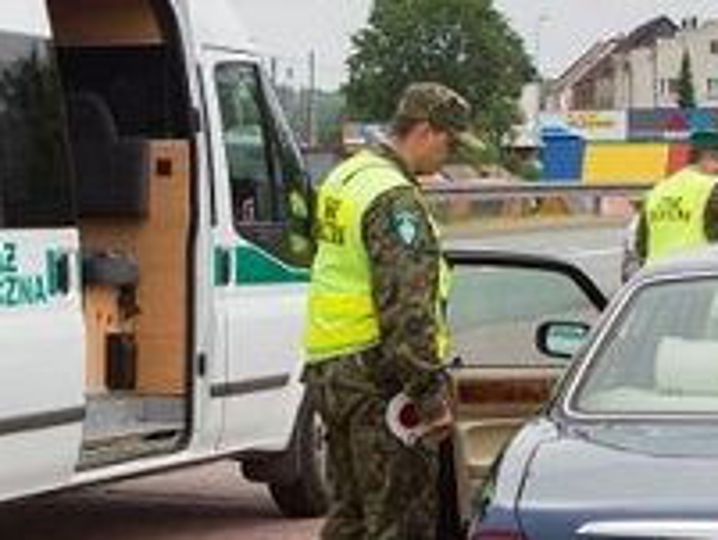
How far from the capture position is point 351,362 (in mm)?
6440

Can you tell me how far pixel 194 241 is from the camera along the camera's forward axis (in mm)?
8863

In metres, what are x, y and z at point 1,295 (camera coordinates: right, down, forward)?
(-1.12, 0.08, 7.21)

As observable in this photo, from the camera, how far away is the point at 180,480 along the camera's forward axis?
10891mm

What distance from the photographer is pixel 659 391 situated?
5504mm

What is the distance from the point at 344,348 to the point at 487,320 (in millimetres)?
2016

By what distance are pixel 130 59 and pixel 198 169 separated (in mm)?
598

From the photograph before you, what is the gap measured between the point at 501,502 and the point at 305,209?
4657 millimetres

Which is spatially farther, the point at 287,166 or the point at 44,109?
the point at 287,166

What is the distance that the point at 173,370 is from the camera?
909 centimetres

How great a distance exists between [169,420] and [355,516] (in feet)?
7.92

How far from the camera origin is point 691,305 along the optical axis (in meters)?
5.79

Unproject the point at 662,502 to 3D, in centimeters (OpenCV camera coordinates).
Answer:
(62, 47, 473)

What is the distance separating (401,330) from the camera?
20.5ft

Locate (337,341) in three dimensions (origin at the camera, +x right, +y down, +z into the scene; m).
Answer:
(-0.06, 0.20, 6.45)

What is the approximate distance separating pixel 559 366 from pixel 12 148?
2124 mm

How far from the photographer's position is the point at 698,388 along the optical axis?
18.0 ft

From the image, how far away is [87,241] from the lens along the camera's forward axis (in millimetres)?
9277

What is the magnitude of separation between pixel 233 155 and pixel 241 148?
69 mm
